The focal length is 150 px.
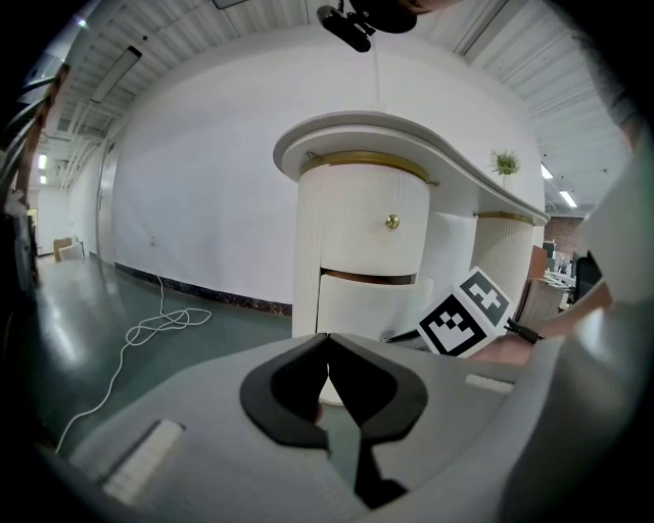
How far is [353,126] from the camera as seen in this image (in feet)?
0.670

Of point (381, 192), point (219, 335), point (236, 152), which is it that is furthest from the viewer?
point (236, 152)

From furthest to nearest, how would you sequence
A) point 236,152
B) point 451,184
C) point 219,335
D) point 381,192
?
point 236,152 → point 219,335 → point 451,184 → point 381,192

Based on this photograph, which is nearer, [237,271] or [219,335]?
[219,335]

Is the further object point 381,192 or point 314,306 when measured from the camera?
point 314,306

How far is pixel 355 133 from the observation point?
212 mm

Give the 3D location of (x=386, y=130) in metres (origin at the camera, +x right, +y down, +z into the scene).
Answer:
(0.098, -0.213, 0.198)

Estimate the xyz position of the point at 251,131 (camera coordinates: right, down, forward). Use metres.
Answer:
(-0.470, -0.816, 0.744)

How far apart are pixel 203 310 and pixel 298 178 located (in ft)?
3.273

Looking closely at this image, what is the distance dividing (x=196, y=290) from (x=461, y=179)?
5.043 ft

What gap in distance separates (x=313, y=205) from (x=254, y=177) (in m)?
0.712

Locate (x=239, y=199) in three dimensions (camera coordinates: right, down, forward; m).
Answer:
(-0.527, -0.371, 0.827)

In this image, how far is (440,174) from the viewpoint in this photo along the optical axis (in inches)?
11.48

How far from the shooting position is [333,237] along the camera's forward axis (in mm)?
315

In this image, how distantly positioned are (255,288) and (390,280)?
2.803 ft

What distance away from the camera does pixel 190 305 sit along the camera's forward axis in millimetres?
835

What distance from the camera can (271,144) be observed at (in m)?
0.761

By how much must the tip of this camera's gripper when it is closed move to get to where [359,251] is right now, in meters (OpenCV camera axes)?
(0.056, -0.071, 0.191)

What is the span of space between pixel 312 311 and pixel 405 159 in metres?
0.399

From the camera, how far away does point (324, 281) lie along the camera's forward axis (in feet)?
1.082

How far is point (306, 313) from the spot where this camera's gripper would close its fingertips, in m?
0.288

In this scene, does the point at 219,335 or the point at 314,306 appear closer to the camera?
the point at 314,306

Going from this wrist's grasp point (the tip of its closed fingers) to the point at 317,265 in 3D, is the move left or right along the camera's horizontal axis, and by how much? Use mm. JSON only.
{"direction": "left", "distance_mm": 29}

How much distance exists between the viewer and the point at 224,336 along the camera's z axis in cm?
66.6

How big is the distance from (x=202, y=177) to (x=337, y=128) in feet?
3.608

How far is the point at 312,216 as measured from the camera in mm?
341

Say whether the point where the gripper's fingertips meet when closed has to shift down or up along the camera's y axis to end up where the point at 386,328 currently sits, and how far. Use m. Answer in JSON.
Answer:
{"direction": "down", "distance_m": 0.085}
